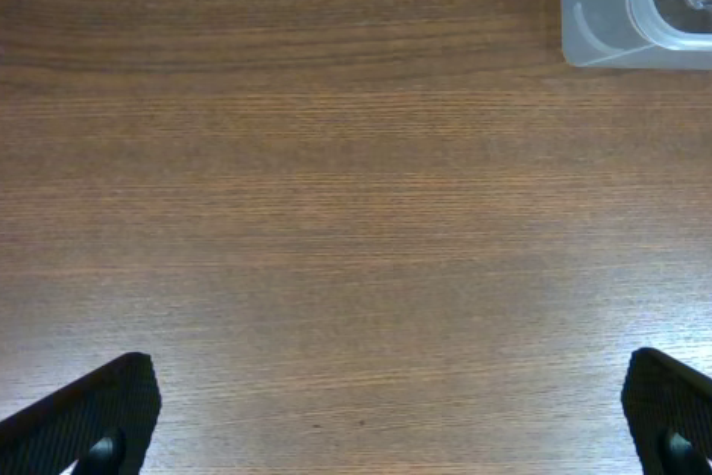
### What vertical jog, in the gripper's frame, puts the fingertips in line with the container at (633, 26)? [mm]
50 millimetres up

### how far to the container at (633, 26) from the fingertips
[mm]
165 millimetres

